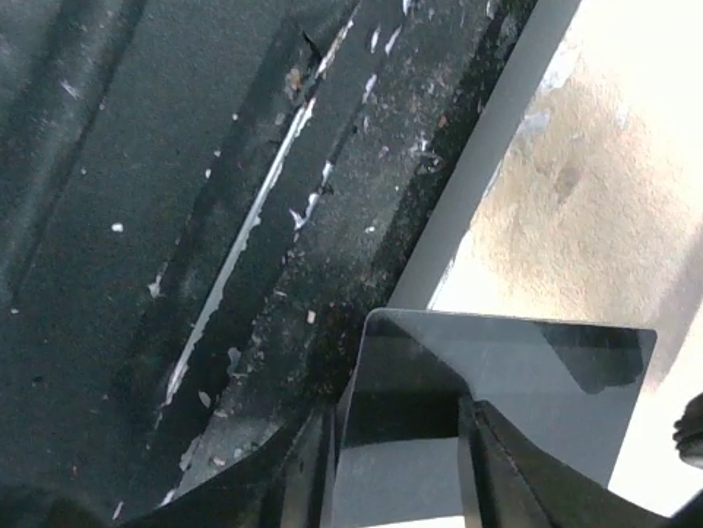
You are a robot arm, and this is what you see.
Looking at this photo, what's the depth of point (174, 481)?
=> 12.8 cm.
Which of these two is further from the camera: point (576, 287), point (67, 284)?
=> Point (576, 287).
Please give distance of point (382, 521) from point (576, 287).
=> 7.2 cm.
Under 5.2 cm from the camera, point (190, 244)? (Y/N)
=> N.
